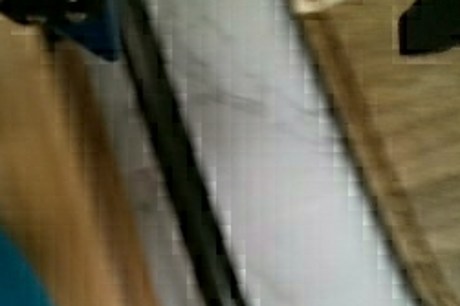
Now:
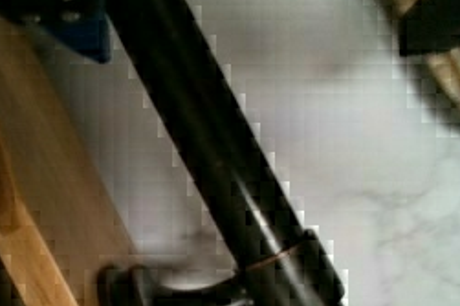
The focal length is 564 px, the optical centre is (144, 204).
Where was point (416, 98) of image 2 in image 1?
[399, 293]
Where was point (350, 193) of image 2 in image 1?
out of view
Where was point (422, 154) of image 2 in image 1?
out of view
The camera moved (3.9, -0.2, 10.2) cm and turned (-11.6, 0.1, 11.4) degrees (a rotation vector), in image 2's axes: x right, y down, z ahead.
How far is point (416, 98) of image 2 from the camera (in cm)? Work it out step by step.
Same point in image 1: (399, 293)
Lens distortion: small
Corrected for the turn = (399, 293) rotated by (11.6, -0.1, -11.4) degrees = (398, 127)
Parallax in y = 127 − 98 = 29 px
Pixels from centre = 127 − 204 = -77 px
Depth = (focal length × move down − pixels from centre × move ahead) / parallax = (564 × (-0.2) − (-77) × 10.2) / 29 = (-112.8 − (-785.4)) / 29 = 672.6 / 29 = 23.2 cm
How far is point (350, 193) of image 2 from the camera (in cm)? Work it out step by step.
Same point in image 1: out of view, so can't triangulate
Depth ≈ 23.6 cm
